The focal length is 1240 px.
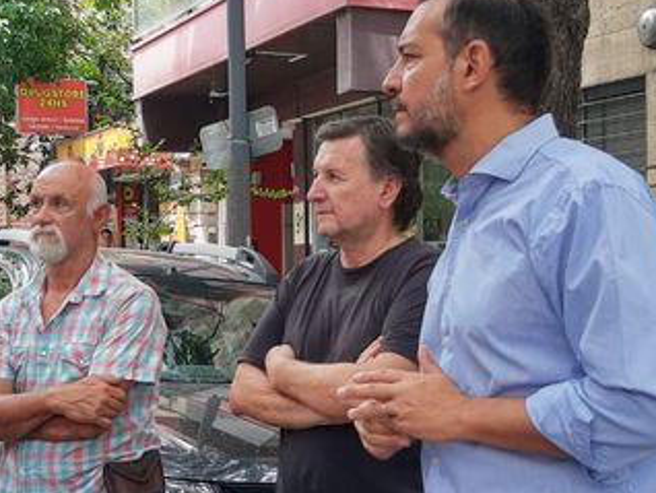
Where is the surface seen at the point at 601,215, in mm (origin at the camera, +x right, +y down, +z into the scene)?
(430, -48, 1982)

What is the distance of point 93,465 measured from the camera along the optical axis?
3.31 meters

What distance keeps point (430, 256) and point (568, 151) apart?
0.83 meters

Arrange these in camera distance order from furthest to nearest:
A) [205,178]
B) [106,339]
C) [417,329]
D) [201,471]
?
1. [205,178]
2. [201,471]
3. [106,339]
4. [417,329]

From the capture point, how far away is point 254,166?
55.5 ft

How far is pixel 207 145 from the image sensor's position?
10.6 metres

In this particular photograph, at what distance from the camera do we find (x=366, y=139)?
9.90 ft

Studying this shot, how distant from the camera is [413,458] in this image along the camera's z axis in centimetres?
280

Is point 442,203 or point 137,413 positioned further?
point 442,203

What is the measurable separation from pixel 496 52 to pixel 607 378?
63 centimetres

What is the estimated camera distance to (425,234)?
10.9m

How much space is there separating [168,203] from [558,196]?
11379mm

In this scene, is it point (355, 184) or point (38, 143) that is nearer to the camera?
point (355, 184)

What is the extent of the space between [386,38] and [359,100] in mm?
2242

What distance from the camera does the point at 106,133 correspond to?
762 inches

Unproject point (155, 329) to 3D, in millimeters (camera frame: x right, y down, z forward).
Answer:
(-477, 229, 3402)

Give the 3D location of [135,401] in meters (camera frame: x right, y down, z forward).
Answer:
(-0.53, 0.43, 3.40)

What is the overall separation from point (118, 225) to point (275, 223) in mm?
2428

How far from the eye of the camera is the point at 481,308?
6.77ft

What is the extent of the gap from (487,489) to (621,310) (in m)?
0.38

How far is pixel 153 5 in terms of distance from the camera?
14391 millimetres

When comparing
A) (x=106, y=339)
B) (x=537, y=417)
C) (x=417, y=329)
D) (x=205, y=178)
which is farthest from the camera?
(x=205, y=178)

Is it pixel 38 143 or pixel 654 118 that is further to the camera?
pixel 38 143
